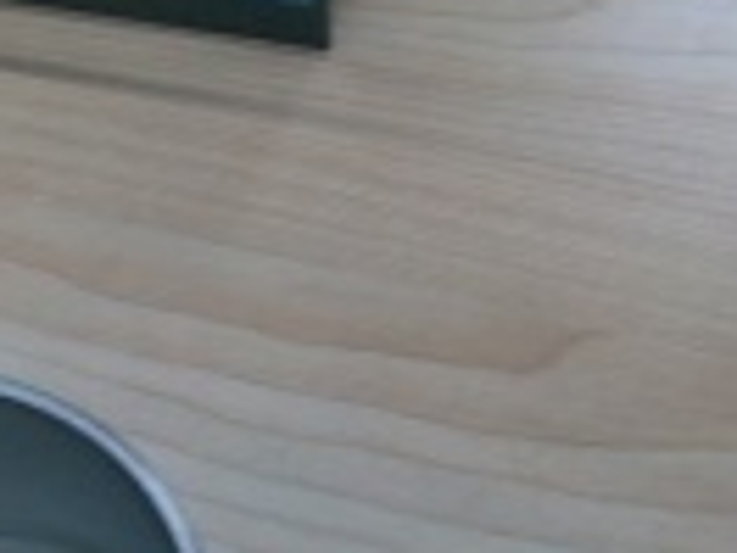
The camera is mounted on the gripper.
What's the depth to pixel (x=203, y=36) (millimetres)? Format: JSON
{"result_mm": 295}
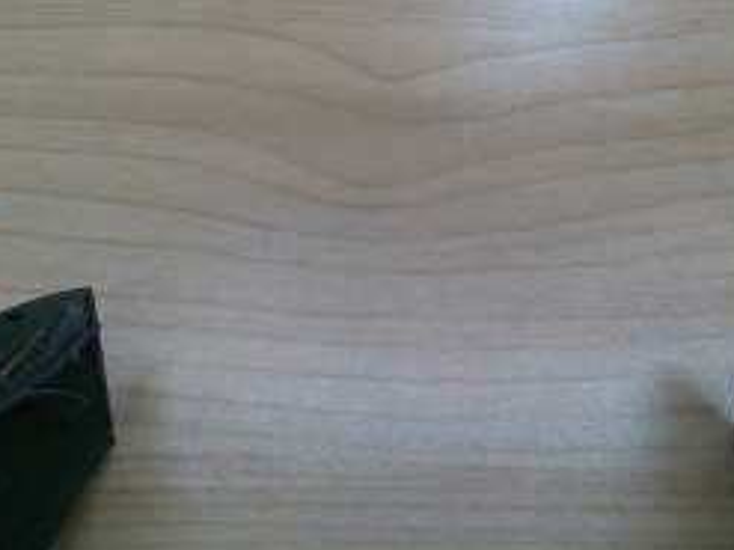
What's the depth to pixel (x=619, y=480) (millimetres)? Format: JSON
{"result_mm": 94}
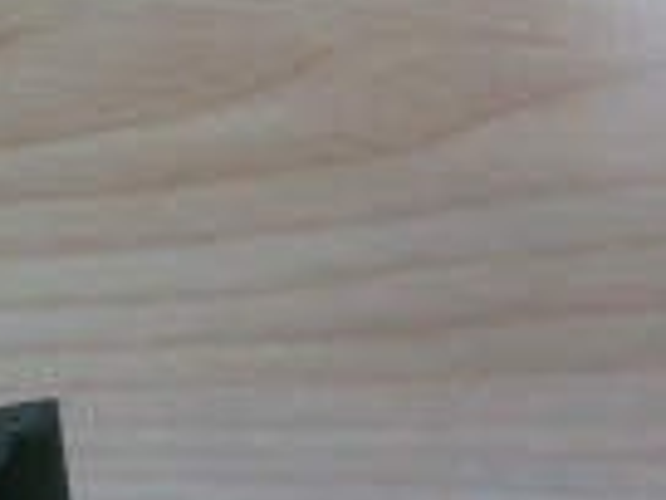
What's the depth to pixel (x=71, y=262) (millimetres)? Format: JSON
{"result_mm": 159}
